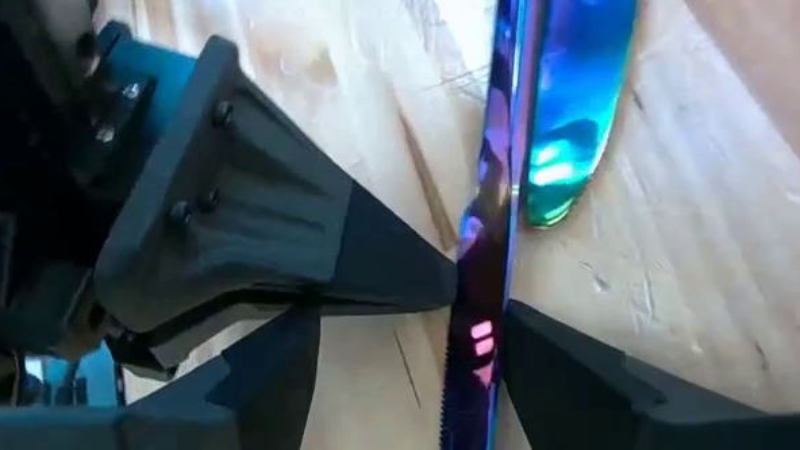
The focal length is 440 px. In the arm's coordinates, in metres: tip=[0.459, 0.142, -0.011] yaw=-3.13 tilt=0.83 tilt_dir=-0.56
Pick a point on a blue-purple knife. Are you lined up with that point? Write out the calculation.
Blue-purple knife: pixel (492, 203)
Spot straight below the gripper: (434, 315)
Gap right in the image ≈ 0.017 m
Gap up in the image ≈ 0.028 m
Image right, in the arm's axes = (cos(yaw), sin(yaw)) = (cos(-3.13), sin(-3.13)) = (-1.000, -0.012)
Image up, in the arm's axes = (-sin(yaw), cos(yaw)) = (0.012, -1.000)
Move = gap right · image right + gap up · image up = 0.017 · (-1.000, -0.012) + 0.028 · (0.012, -1.000) = (-0.017, -0.028) m
Goal = tip + move = (0.459, 0.142) + (-0.017, -0.028) = (0.442, 0.114) m
Distance to move = √((-0.017)² + (-0.028)²) = 0.033 m
Lined up (within 0.02 m)? 0.033 ≥ 0.02, so no
